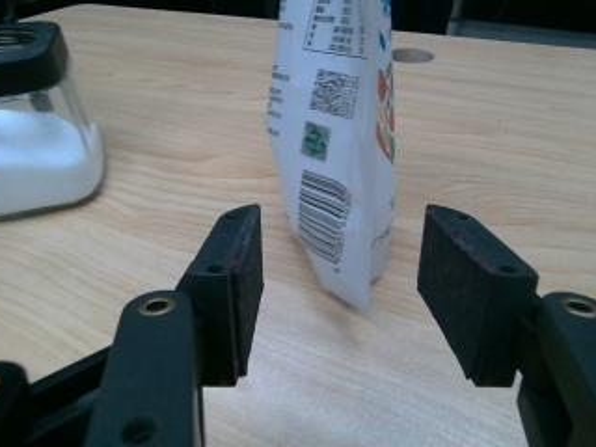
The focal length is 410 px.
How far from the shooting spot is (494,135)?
0.912ft

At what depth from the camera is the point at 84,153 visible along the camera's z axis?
22.5 cm

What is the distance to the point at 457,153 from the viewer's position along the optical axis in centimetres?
26.1

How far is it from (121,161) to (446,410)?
0.238 m

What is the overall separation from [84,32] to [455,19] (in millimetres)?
1335

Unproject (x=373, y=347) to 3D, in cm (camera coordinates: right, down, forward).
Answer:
(2.9, 4.7, 15.3)

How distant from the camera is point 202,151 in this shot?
274mm

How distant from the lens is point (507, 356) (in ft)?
0.242

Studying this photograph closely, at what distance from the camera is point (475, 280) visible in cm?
7.5

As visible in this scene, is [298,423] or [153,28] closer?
[298,423]

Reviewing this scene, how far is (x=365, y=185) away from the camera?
0.449 ft

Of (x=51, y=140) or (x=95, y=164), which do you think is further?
(x=95, y=164)

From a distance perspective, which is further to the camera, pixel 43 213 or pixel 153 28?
pixel 153 28

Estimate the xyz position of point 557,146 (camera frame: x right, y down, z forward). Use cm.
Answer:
(17.3, -5.1, 26.3)

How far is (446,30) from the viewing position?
4.921 ft

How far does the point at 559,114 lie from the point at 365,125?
0.813ft

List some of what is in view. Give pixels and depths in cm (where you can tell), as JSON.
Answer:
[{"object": "glass jar", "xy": [2, 127]}, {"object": "white pouch", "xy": [338, 140], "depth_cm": 14.0}]

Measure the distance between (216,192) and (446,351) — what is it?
0.149m
